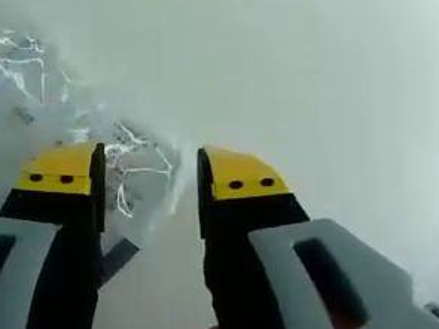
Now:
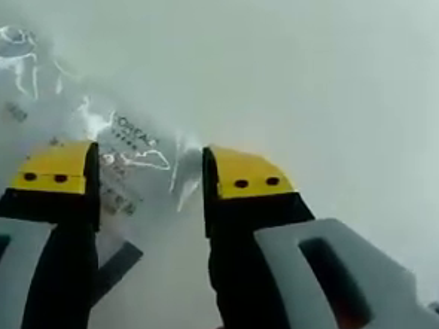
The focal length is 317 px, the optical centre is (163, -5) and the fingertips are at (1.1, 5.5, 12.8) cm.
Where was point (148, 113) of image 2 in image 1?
[148, 120]
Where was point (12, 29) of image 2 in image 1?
[19, 34]
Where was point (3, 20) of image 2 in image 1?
[10, 24]
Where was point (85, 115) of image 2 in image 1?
[89, 119]
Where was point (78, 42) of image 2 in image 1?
[82, 49]
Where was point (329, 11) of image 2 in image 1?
[320, 34]
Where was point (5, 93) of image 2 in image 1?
[12, 97]
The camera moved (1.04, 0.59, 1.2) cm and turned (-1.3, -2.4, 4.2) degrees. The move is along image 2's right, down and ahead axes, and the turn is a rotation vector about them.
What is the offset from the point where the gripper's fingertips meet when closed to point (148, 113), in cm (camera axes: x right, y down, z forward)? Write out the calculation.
In image 1: (148, 120)
Lens distortion: small
Without the rotation = (148, 120) rotated by (1.3, 2.4, -4.2) degrees = (170, 112)
Shift in x = 170 - 148 = 22 px
Pixels from centre = 170 - 163 = 7 px
Depth = (focal length * move right - pixels from centre * move ahead) / shift = (317 * 1.04 - 7 * 1.2) / 22 = (329.68 - 8.4) / 22 = 321.28 / 22 = 14.6 cm
Right of the camera ≈ -0.7 cm
Down from the camera ≈ 5.7 cm
From the fingertips = (right, down, depth) - fingertips = (-0.7, 5.7, 14.6) - (1.1, 5.5, 12.8) = (-1.8, 0.2, 1.8) cm
Between the fingers? no
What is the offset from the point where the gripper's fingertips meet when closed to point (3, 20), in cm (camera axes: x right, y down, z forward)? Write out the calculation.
In image 1: (10, 24)
Lens distortion: large, but it mostly cancels out here
Without the rotation = (10, 24) rotated by (1.3, 2.4, -4.2) degrees = (29, 27)
Shift in x = 29 - 3 = 26 px
Pixels from centre = 29 - 163 = -134 px
Depth = (focal length * move right - pixels from centre * move ahead) / shift = (317 * 1.04 - (-134) * 1.2) / 26 = (329.68 - (-160.8)) / 26 = 490.48 / 26 = 18.9 cm
Right of the camera ≈ -10.5 cm
Down from the camera ≈ 1.6 cm
From the fingertips = (right, down, depth) - fingertips = (-10.5, 1.6, 18.9) - (1.1, 5.5, 12.8) = (-11.6, -3.9, 6.1) cm
Between the fingers? no
